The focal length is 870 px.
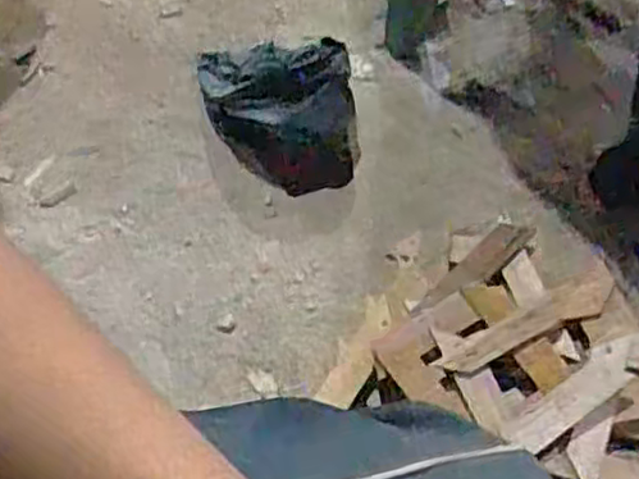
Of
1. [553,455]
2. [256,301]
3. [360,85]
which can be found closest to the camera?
[553,455]

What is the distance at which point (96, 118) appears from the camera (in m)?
1.097

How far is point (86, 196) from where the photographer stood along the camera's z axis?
1.055 meters

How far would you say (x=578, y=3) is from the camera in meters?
1.161

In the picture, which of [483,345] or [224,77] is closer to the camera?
[483,345]

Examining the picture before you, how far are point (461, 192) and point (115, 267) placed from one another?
417mm

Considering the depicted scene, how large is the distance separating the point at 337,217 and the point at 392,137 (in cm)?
13.9

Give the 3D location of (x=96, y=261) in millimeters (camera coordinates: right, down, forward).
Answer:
(-259, 26, 1000)

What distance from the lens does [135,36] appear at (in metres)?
1.200

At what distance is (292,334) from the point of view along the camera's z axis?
37.84 inches

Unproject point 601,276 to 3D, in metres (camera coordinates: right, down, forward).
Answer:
(0.302, 0.039, 0.963)

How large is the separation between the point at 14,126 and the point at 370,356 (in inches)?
22.02

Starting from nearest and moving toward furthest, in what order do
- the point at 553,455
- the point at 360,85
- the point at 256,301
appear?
the point at 553,455
the point at 256,301
the point at 360,85

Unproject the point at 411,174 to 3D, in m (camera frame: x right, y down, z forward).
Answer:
(0.112, -0.079, 1.072)

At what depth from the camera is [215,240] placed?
1.018m

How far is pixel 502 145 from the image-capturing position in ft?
3.555

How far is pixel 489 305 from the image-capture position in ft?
3.001

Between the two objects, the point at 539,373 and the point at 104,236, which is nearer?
the point at 539,373

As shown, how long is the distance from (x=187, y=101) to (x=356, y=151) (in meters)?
0.221

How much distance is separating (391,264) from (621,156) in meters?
0.295

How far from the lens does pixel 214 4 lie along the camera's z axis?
120.5cm

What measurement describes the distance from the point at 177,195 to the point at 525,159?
42.1 centimetres

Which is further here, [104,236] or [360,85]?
[360,85]
